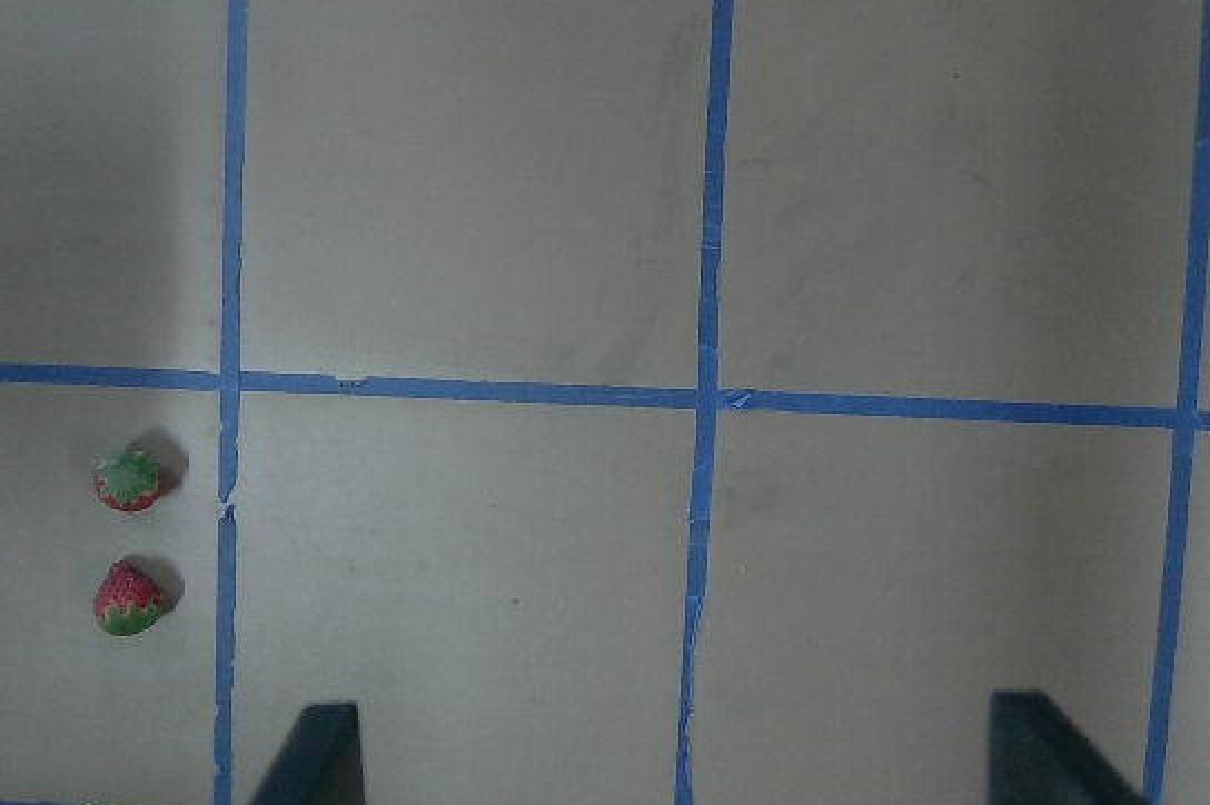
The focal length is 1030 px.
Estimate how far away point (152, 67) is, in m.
0.523
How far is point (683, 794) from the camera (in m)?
0.537
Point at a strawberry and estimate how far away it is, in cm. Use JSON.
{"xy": [130, 601], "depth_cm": 51.7}
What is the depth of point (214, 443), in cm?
53.4
